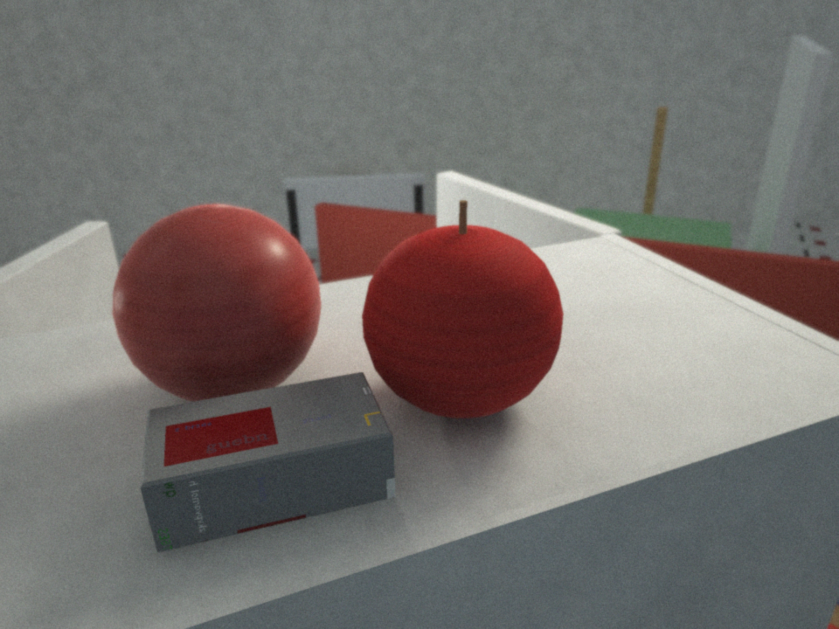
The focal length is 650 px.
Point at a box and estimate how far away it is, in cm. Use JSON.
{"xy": [264, 459], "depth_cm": 16.3}
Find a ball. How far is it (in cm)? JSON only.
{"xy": [216, 302], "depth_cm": 18.7}
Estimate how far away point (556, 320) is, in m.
0.20
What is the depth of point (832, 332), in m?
0.78
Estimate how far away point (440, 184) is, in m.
0.51
